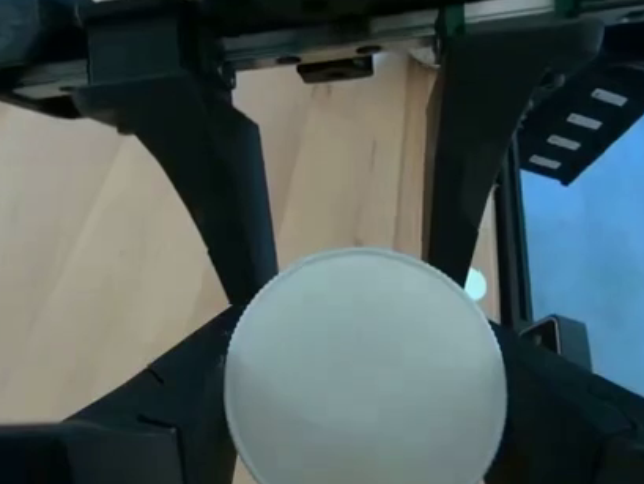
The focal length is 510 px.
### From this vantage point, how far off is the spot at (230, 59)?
0.137 m

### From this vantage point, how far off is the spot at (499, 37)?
0.121 m

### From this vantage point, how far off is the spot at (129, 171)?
0.415 m

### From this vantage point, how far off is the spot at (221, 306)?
0.371 m

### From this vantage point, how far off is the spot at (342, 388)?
0.084 m

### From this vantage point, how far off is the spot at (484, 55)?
0.123 m

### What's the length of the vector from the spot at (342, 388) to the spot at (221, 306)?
0.298 m

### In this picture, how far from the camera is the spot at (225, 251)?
0.154 m

